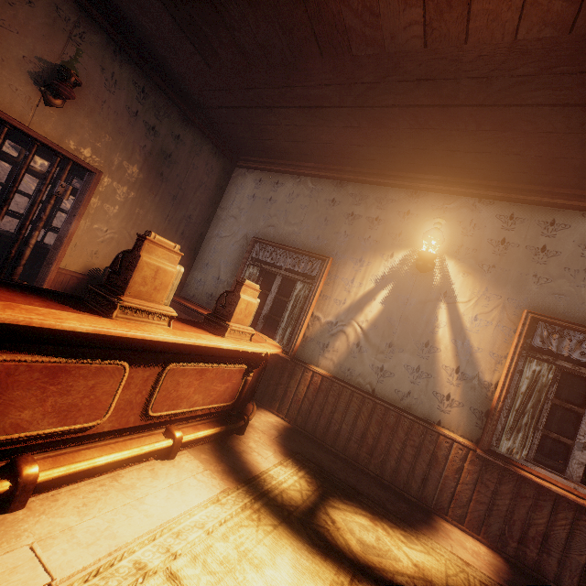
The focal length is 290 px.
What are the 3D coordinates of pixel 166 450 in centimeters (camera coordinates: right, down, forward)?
(-101, 125, 234)

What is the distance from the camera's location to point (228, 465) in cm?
257

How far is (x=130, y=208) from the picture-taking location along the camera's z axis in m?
4.42

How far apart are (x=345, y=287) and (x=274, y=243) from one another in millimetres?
1473

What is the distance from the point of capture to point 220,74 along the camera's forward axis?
3777 millimetres

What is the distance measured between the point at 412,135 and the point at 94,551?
4464 mm

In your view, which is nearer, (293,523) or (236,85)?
(293,523)

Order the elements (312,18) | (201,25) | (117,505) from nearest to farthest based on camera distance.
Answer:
(117,505), (312,18), (201,25)

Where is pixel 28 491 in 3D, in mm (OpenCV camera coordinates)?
(-1344, 1009, 1491)

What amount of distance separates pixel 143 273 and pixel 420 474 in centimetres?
358

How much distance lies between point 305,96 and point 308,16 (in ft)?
3.11

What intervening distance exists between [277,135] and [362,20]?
2264 mm

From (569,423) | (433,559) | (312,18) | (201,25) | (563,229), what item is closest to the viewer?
(433,559)

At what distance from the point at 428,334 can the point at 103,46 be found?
536cm

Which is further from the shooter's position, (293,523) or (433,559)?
(433,559)

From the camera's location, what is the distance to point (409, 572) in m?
2.12

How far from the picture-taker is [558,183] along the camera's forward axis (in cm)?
334

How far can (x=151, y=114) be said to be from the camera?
427 centimetres

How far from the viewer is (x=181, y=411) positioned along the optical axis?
241 cm

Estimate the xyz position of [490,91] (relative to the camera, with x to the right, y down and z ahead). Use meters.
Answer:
(1.77, -1.81, 2.63)

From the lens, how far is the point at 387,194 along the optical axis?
4.37 meters

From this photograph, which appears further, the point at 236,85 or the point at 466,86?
the point at 236,85

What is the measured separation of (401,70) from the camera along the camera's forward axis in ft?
9.06
